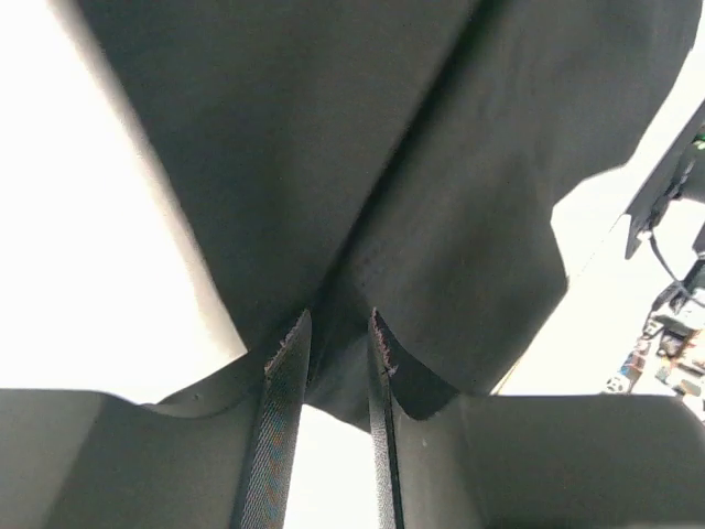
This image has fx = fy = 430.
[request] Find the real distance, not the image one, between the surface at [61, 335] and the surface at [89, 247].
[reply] 0.023 m
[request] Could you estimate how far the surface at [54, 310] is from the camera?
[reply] 0.095 m
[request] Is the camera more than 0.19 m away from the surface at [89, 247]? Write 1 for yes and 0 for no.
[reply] 0
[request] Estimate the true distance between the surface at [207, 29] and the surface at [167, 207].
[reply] 0.040 m
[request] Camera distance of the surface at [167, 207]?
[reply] 0.102 m
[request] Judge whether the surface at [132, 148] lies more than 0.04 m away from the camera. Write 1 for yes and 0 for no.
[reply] 1
